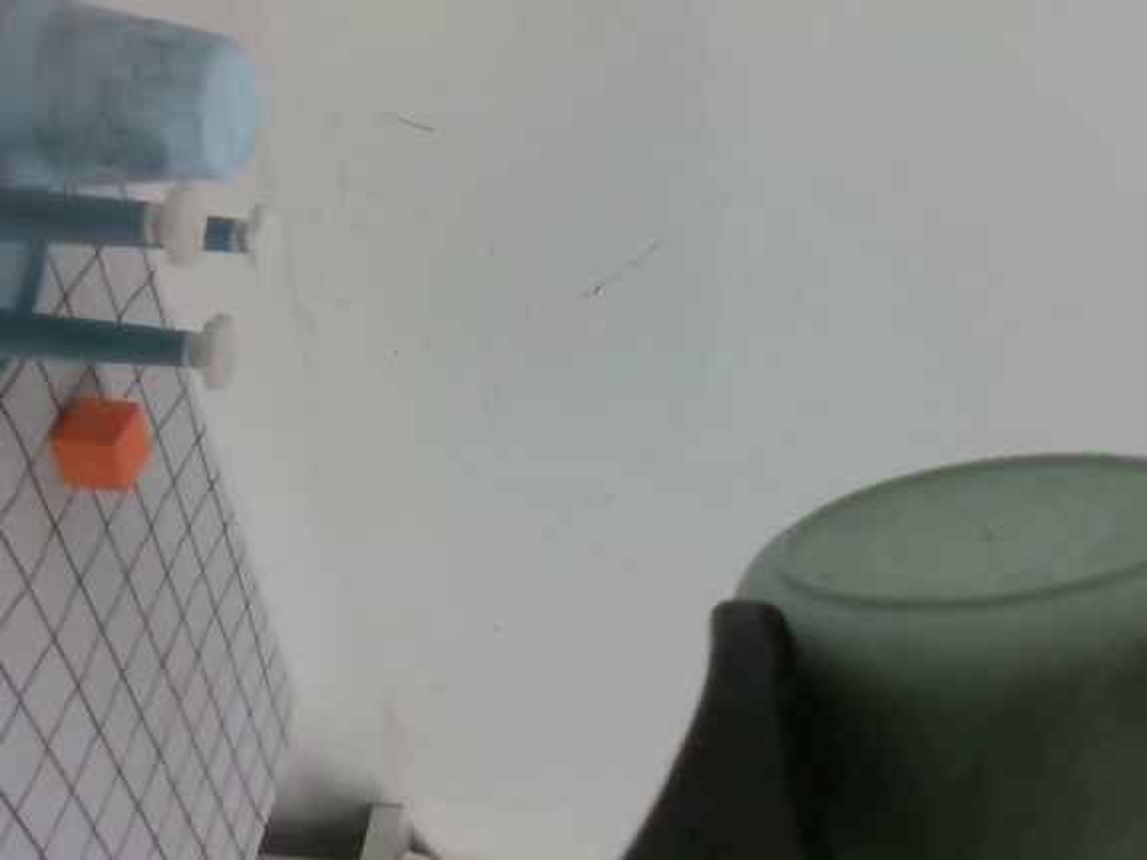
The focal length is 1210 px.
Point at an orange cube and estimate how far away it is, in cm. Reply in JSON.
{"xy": [100, 444], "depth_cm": 65.8}
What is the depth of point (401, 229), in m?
0.71
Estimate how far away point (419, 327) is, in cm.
76.3
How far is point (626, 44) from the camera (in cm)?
62.9
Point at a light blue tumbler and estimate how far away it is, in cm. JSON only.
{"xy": [126, 94], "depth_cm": 49.0}
